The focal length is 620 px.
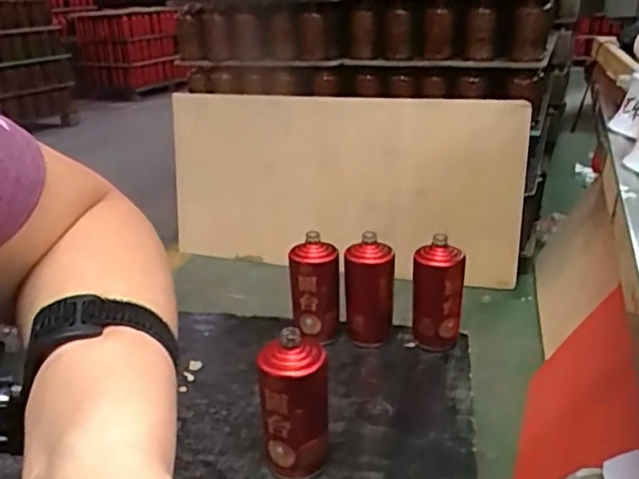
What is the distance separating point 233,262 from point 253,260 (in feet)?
0.270

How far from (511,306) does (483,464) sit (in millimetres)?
680

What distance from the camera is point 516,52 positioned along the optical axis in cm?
157.7

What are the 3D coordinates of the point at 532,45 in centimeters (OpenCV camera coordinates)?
(54.6, -49.7, 158.3)

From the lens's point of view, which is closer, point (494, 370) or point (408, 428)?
point (408, 428)

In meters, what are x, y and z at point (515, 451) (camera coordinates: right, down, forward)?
(0.374, 0.404, 1.177)

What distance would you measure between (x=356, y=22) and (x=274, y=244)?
2.398 feet

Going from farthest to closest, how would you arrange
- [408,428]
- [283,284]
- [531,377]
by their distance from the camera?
[283,284] > [531,377] > [408,428]

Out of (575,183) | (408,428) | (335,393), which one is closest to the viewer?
(408,428)

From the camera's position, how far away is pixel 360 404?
2.933 feet

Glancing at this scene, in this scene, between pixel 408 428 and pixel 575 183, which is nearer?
pixel 408 428

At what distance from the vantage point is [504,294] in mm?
1800

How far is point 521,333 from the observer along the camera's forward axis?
1.567 m

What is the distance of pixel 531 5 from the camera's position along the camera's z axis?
1542mm

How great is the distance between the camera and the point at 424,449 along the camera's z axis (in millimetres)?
798

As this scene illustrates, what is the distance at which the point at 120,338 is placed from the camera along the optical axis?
26.8cm

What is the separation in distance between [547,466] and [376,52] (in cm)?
110.7

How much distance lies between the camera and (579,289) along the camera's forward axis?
1.491 m

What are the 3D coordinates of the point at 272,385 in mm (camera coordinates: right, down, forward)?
(-54, 169, 720)

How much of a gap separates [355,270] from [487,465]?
1.577ft

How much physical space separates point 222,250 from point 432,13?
102.6 cm

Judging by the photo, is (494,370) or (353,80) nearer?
(494,370)

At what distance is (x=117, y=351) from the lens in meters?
0.262
